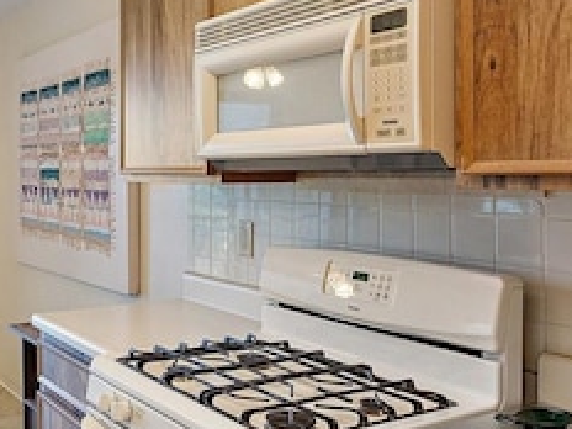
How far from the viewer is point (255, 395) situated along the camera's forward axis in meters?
1.62

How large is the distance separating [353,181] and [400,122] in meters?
0.67

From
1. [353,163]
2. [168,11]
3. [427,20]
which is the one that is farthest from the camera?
[168,11]

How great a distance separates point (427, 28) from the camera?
1.41 meters

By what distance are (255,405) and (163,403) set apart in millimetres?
199

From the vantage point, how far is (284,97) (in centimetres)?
174

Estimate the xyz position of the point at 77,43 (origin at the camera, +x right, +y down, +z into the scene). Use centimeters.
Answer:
(-105, -86, 335)

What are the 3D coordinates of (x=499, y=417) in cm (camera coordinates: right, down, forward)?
(41, 41, 160)

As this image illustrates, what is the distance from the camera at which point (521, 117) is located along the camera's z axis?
4.48ft

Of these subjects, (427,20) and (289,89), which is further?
(289,89)

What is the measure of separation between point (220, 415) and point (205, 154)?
749 millimetres

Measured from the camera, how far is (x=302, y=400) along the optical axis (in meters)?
1.60

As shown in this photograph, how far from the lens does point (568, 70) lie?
4.25 feet

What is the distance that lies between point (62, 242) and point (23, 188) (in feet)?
2.28

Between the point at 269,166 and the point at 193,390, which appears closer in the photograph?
the point at 193,390

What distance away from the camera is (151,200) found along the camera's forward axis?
9.63 ft

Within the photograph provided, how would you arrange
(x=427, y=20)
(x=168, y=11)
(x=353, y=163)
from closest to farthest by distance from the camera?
(x=427, y=20) < (x=353, y=163) < (x=168, y=11)

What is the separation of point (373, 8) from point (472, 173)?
1.24 ft

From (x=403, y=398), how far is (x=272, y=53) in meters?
0.84

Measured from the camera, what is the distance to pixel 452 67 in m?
1.45

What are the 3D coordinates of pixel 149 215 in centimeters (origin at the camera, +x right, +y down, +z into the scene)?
(-60, 0, 297)

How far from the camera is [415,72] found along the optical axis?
4.61ft
